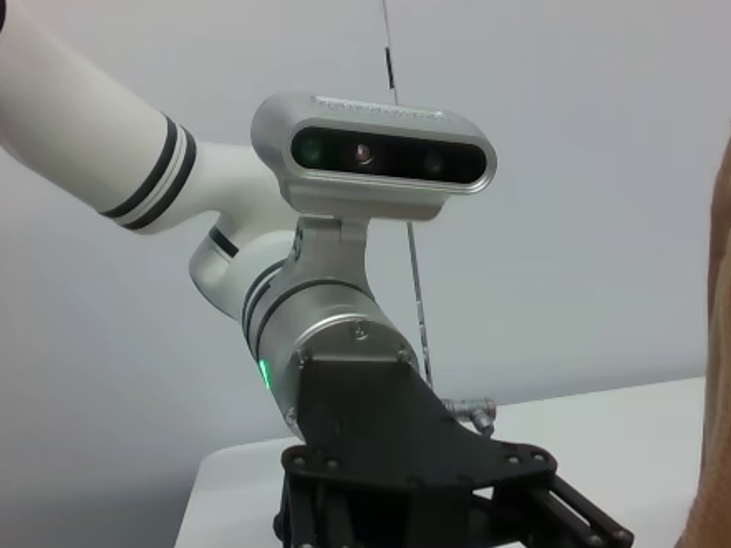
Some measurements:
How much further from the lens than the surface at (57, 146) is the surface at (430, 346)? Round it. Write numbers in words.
Thirteen inches.
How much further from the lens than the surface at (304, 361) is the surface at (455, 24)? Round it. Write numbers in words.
Fifteen inches.
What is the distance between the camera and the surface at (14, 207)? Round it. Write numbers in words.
Thirty-two inches.
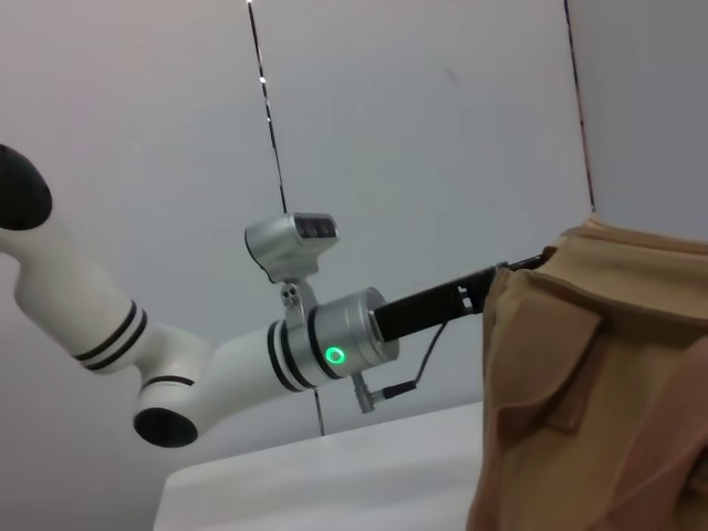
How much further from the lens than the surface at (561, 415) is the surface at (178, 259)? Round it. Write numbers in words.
Eighteen inches.
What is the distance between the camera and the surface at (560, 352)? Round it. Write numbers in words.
Fourteen inches.
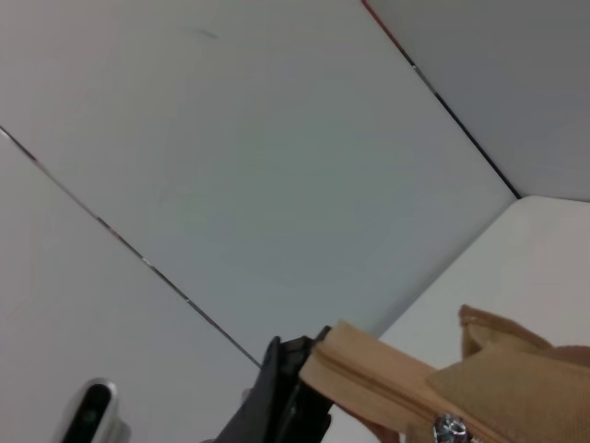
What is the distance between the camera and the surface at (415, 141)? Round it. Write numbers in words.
Twenty-nine inches.
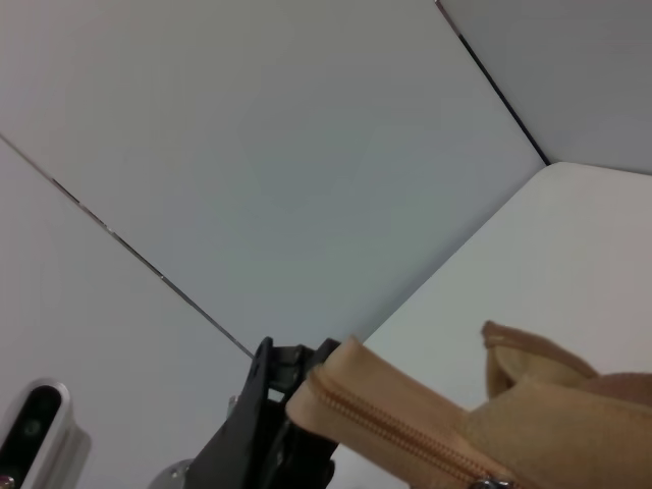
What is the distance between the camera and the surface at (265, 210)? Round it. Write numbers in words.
Twenty-six inches.
